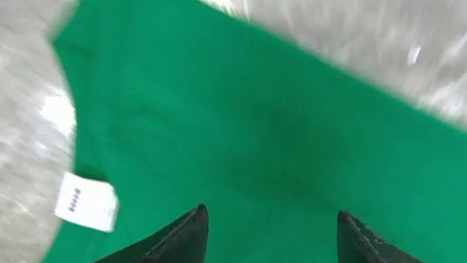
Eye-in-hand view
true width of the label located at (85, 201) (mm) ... 35
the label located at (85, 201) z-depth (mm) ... 219
